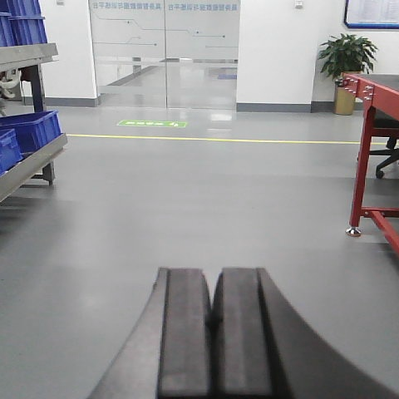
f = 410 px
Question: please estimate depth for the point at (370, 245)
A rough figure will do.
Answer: 2.0 m

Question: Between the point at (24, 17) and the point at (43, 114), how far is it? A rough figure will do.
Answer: 0.6 m

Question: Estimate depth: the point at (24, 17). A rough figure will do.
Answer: 2.1 m

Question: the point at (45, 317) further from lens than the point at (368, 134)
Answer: No

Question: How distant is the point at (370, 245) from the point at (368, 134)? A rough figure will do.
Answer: 0.6 m

